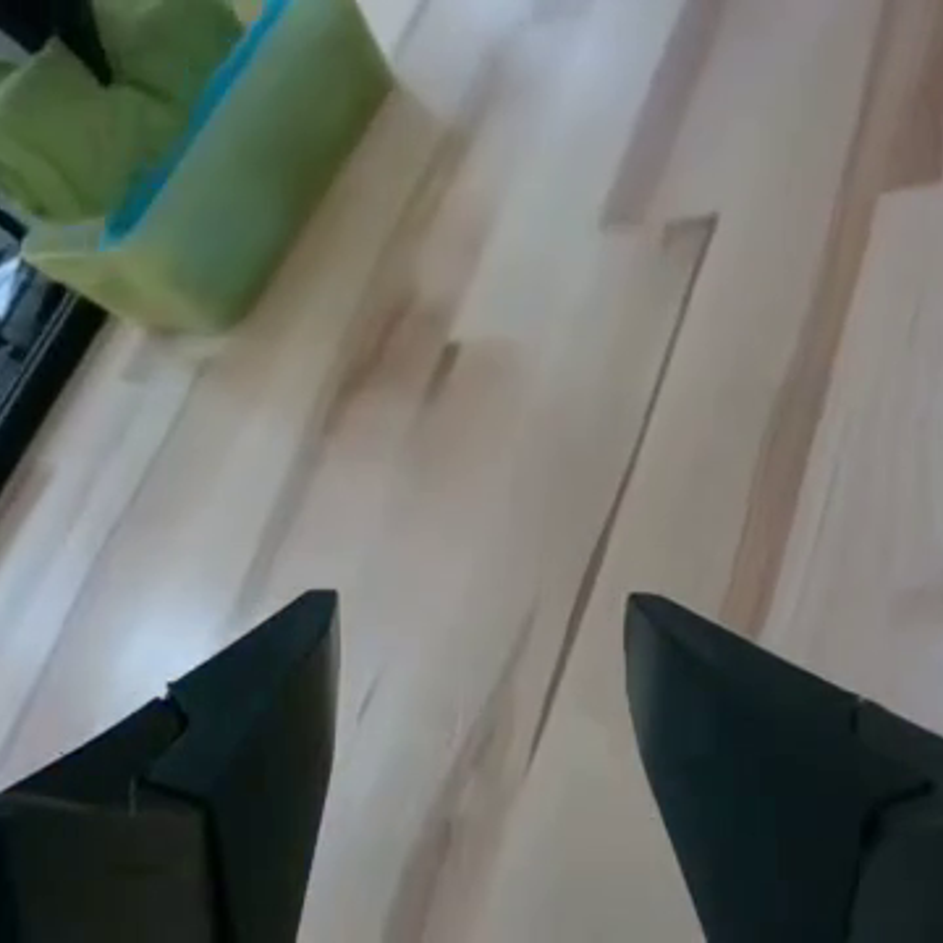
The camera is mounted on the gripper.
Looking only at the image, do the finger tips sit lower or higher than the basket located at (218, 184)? Lower.
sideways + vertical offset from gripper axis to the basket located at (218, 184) Left 0.091 m / up 0.051 m.
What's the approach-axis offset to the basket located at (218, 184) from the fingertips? 0.284 m.
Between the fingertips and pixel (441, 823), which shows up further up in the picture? The fingertips.
